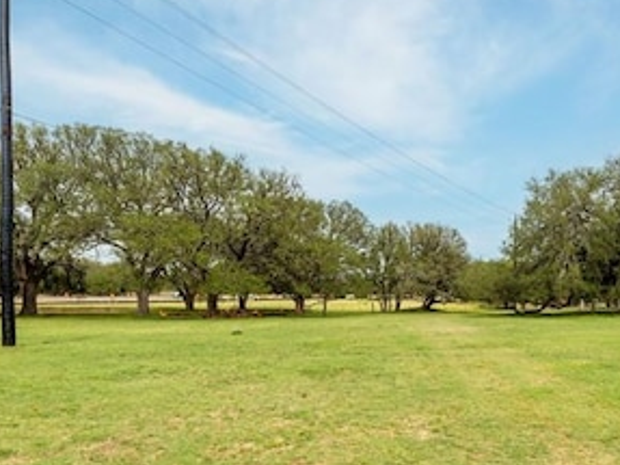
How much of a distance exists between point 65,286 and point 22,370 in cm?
2548

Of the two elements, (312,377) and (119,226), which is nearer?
(312,377)

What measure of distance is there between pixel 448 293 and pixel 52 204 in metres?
32.2

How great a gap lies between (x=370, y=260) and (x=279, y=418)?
132 ft

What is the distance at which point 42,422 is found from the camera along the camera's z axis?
6.14 m

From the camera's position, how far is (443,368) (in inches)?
358

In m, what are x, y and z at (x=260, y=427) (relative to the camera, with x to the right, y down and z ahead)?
(-0.45, 1.96, 5.74)

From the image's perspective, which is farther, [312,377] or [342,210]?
[342,210]

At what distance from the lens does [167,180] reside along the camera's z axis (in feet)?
108

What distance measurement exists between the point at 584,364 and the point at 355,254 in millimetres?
27306

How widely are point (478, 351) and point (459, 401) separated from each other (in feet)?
17.1

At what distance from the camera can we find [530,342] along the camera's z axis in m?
13.1

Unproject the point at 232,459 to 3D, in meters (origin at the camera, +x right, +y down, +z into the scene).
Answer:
(-0.60, 1.89, 4.77)

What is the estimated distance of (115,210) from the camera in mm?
30965

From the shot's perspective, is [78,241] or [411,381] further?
[78,241]

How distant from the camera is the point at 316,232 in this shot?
114 feet

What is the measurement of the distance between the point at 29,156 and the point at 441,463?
30.7 m

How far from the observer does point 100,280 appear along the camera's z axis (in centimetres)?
3379

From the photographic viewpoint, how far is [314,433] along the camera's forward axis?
543cm

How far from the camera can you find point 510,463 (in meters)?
4.28

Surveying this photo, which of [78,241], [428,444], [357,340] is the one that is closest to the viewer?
[428,444]

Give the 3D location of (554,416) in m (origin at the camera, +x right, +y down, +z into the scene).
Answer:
(2.67, 2.01, 5.68)

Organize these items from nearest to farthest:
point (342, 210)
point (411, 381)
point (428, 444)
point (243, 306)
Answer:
point (428, 444)
point (411, 381)
point (243, 306)
point (342, 210)
